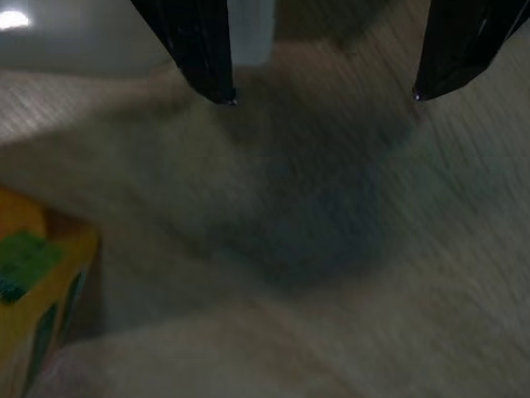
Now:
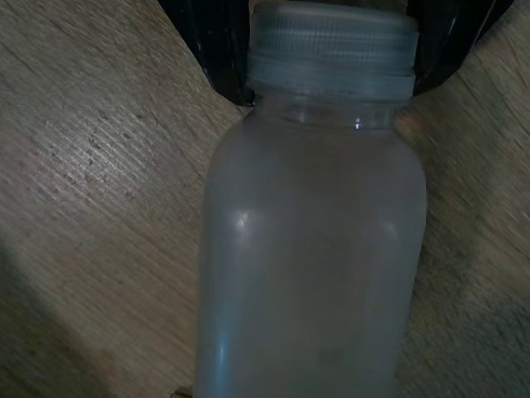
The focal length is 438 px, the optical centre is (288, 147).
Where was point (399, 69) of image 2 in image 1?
moved
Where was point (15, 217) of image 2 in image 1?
out of view
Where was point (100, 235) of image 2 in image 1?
out of view
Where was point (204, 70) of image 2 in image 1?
on the gripper
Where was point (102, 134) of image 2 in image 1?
out of view
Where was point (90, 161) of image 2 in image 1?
out of view
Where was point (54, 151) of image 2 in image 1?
out of view
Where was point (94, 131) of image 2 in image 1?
out of view
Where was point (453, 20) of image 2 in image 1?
on the gripper
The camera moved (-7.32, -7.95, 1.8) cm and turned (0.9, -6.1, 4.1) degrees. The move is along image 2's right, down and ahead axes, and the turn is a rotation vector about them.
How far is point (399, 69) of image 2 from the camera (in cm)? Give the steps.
Match in image 1: it moved, so can't triangulate
Depth ~ 8.7 cm
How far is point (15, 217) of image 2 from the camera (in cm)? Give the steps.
Match in image 1: out of view, so can't triangulate
Depth ~ 14.7 cm
